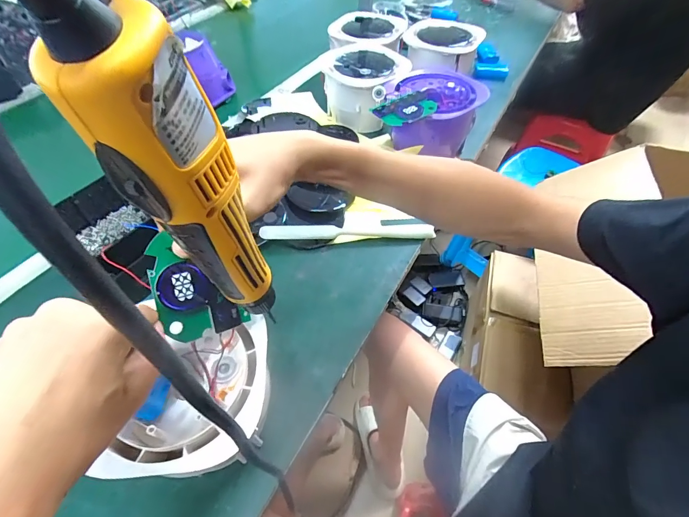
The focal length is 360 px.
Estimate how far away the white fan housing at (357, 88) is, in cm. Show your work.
Endpoints: (367, 42), (367, 133)
Real size ≈ 16.0 cm
Size in pixels = 133 - 42 = 91 px
Distance = focal length · real size / size in pixels = 360 · 16.0 / 91 = 63.3 cm
